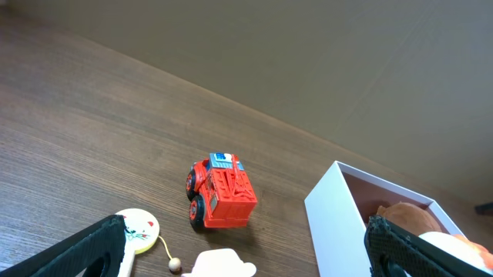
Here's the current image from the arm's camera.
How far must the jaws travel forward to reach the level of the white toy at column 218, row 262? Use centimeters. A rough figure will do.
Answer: 8 centimeters from the fingertips.
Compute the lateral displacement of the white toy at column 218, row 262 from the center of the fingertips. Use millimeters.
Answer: 25 millimeters left, approximately.
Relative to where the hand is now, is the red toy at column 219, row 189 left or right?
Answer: Left for the red toy at column 219, row 189.
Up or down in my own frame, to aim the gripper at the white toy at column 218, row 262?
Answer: To aim directly at the white toy at column 218, row 262, the end effector must shift, in its own frame, down.
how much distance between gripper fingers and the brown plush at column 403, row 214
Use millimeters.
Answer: The fingertips are 352 millimeters from the brown plush at column 403, row 214.
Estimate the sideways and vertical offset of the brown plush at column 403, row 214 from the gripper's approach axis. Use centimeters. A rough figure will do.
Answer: The alignment correction needed for the brown plush at column 403, row 214 in the gripper frame is 22 centimeters right and 18 centimeters down.
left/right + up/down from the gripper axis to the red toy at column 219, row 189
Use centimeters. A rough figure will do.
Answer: The sideways and vertical offset from the gripper's axis to the red toy at column 219, row 189 is 3 centimeters left and 9 centimeters down.
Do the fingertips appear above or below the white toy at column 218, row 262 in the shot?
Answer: The fingertips appear above the white toy at column 218, row 262 in the shot.
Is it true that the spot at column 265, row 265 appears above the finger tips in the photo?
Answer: Nope.
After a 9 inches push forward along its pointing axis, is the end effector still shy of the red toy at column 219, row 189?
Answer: nope
